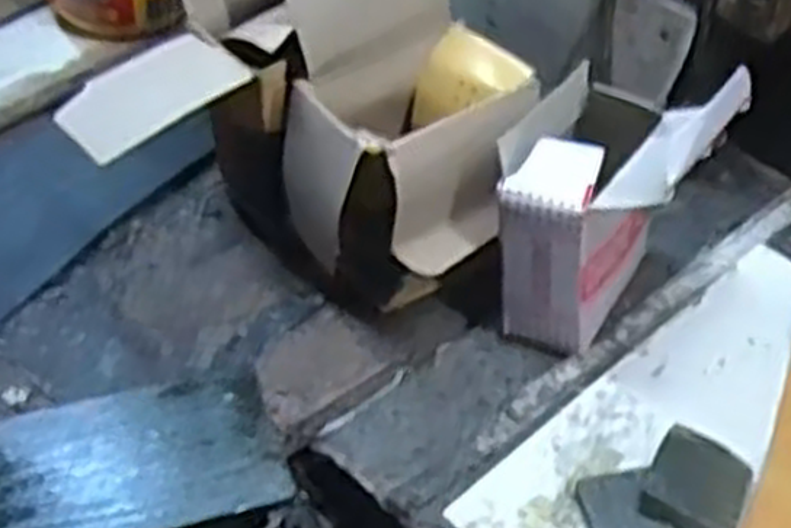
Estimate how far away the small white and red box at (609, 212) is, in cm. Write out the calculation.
Edges: (743, 67), (552, 352)
Actual span ≈ 13.9 cm
Span in pixels = √((743 - 552)² + (352 - 67)²) = 343 px
Focal length ≈ 1140 px
Depth = focal length · actual span / span in pixels = 1140 · 13.9 / 343 = 46.2 cm
